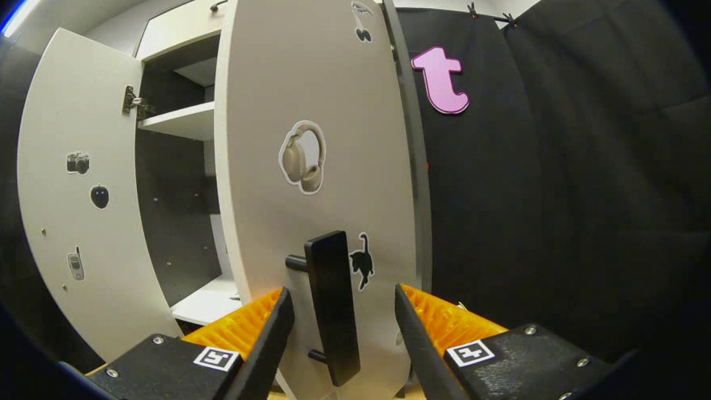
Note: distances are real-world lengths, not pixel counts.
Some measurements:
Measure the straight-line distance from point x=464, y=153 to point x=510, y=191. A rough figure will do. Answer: The distance is about 232 mm.
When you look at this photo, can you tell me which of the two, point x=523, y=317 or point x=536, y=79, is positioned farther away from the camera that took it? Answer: Point x=523, y=317 is deeper.
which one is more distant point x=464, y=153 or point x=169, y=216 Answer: It's point x=464, y=153.
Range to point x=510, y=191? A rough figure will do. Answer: 780 mm or so.
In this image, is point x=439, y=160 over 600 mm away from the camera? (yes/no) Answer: Yes.
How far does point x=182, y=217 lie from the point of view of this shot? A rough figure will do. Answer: Estimated at 516 mm.
